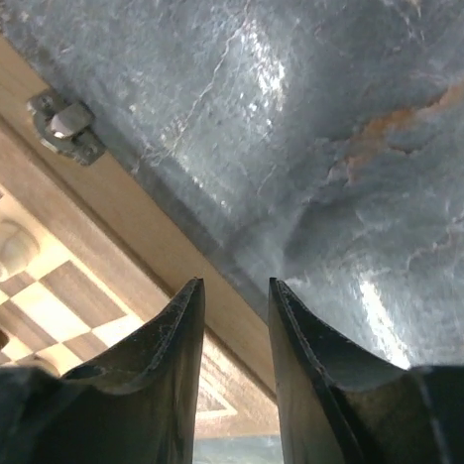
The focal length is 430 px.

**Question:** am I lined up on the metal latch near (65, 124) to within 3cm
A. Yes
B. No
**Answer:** B

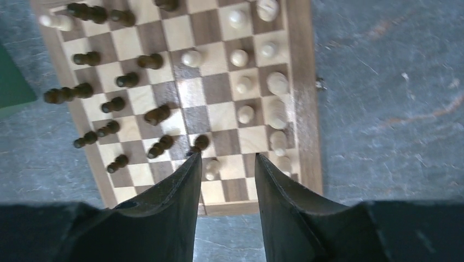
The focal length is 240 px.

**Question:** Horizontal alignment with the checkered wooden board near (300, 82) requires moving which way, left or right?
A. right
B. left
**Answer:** A

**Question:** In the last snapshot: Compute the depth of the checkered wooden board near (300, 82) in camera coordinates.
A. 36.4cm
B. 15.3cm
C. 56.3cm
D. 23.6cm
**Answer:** D

